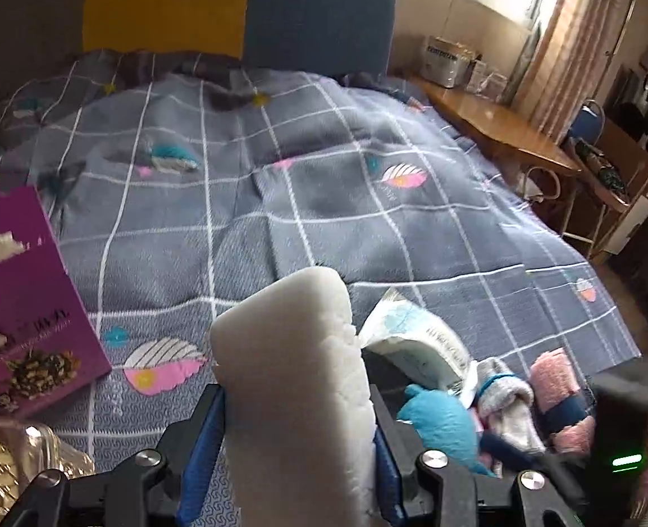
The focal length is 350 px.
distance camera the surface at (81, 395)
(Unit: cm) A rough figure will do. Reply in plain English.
The surface at (81, 395) is at a depth of 20 cm.
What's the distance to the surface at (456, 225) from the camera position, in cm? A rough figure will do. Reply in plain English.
The z-distance from the camera to the surface at (456, 225) is 43 cm.
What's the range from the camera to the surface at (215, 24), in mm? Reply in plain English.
In camera coordinates, the surface at (215, 24) has a depth of 620 mm.
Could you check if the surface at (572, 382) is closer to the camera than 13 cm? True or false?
false
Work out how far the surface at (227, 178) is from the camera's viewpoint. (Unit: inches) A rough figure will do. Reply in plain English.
The distance from the camera to the surface at (227, 178) is 17 in.
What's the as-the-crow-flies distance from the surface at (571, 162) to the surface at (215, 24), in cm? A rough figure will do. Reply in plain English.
The direct distance between the surface at (571, 162) and the surface at (215, 24) works out to 118 cm.
